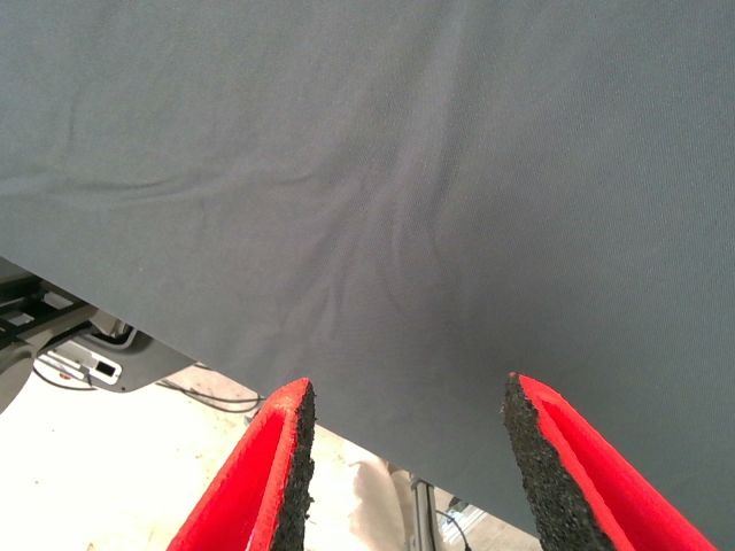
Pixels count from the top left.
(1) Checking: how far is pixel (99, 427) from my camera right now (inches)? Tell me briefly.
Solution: The camera is 54.1 in from pixel (99, 427).
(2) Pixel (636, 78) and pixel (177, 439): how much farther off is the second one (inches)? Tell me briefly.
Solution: I'd say 46.1 in.
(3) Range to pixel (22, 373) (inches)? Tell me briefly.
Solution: 21.1 in.
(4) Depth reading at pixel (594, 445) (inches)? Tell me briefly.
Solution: 2.9 in, roughly.
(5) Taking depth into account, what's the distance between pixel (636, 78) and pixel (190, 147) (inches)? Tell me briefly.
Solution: roughly 8.8 in
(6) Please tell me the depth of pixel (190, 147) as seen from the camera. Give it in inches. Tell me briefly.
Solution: Approximately 8.9 in.
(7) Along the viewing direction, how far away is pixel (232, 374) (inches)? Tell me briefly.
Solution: I'd estimate 10.9 in.
